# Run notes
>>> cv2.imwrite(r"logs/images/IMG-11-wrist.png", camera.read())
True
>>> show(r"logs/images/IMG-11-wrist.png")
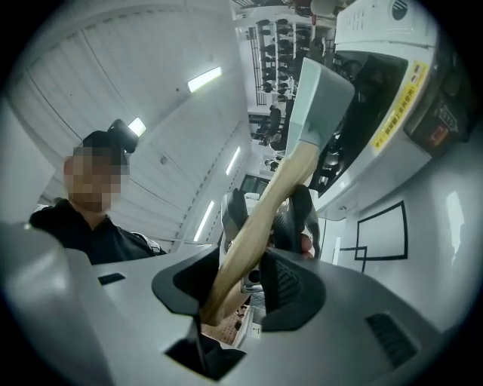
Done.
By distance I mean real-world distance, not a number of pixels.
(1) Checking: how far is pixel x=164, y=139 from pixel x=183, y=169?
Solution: roughly 79 centimetres
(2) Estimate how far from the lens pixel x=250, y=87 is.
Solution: roughly 317 centimetres
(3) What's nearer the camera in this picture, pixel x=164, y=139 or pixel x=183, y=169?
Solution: pixel x=164, y=139
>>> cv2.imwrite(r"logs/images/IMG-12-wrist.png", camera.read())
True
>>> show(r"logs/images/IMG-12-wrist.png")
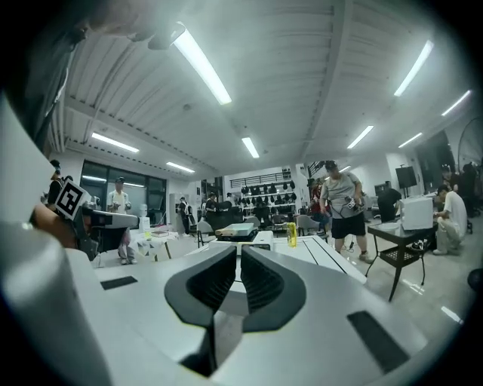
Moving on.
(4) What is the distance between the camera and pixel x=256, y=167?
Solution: roughly 418 centimetres
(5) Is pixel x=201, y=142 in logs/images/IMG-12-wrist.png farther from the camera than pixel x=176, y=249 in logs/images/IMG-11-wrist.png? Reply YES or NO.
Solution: YES
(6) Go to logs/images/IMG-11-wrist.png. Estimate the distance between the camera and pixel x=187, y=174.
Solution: roughly 254 centimetres
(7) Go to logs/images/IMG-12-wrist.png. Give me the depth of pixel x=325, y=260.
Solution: roughly 40 centimetres
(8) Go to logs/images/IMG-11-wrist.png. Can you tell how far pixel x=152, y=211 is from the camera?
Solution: roughly 185 centimetres
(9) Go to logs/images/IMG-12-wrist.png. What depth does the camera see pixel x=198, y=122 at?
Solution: roughly 222 centimetres
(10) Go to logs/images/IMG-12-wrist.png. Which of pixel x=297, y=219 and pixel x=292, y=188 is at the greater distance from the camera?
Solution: pixel x=292, y=188
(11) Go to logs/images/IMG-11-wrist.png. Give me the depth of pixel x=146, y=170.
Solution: roughly 154 centimetres
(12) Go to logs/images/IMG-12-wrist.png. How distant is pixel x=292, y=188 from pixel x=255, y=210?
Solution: roughly 148 centimetres
